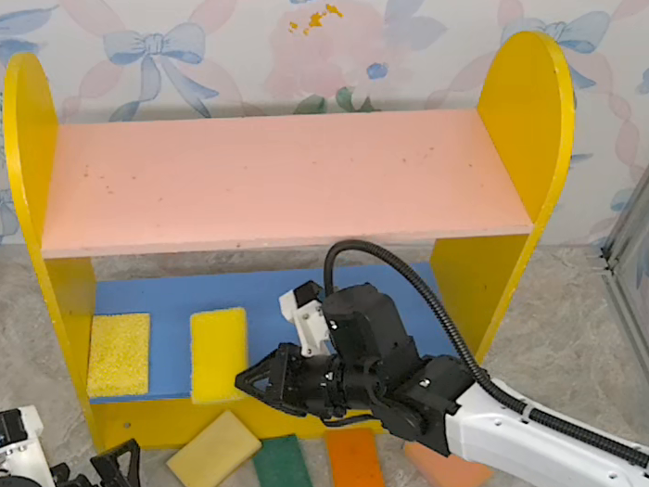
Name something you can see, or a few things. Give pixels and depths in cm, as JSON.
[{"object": "orange scrub sponge", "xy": [357, 461], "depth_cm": 96.2}, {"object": "pale yellow sponge", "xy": [224, 445], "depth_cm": 96.1}, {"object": "dark green scrub sponge", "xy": [280, 467], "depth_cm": 94.6}, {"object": "pink upper shelf board", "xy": [449, 190], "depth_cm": 88.6}]
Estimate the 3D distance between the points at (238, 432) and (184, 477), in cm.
9.6
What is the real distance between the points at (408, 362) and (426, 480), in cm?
35.5
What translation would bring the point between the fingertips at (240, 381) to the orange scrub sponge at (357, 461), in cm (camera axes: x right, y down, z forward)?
16.1, 12.4, 14.8
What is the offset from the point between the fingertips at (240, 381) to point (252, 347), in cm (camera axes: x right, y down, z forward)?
1.4, -4.0, 1.8
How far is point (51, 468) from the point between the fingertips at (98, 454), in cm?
5.0
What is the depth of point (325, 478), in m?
0.957
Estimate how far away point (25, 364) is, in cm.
107.8
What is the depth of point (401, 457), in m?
0.979
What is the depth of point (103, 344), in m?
0.906
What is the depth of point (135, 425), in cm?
99.3
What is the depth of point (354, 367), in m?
0.693
